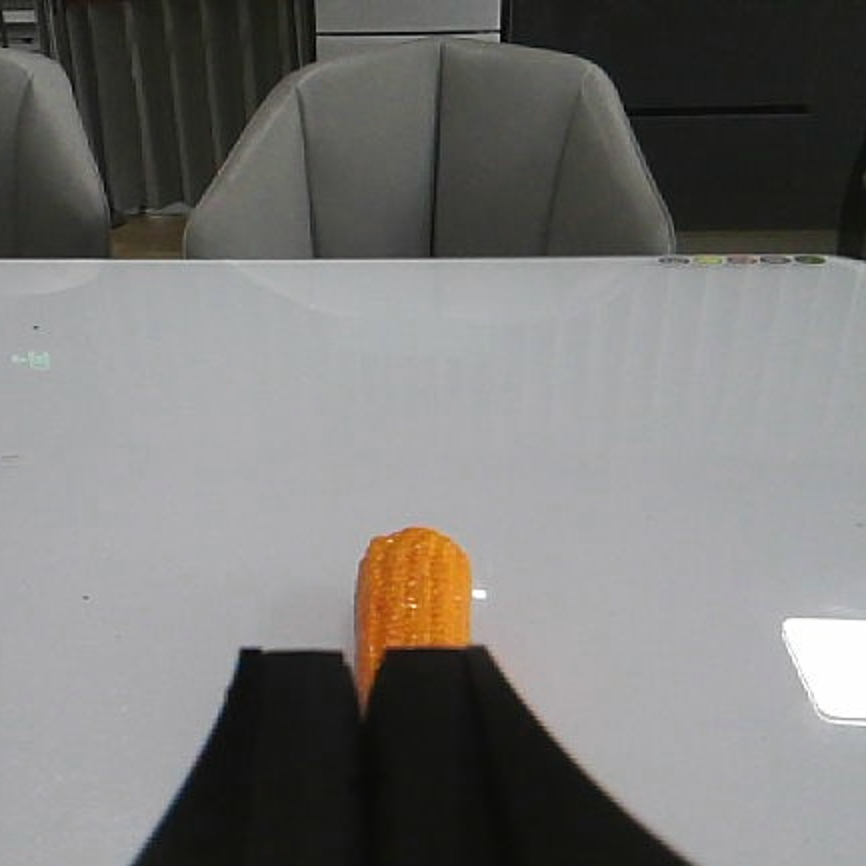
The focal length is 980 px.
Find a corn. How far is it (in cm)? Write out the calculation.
Pixel: (415, 585)
Endpoints: (355, 617), (471, 617)
Apparent size = 471 - 355 = 116 px
Actual size: about 4.3 cm
Distance = focal length * actual size / apparent size = 980 * 4.3 / 116 = 36.3 cm
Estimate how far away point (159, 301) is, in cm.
80.3
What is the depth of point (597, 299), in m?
0.778
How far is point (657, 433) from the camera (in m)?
0.569
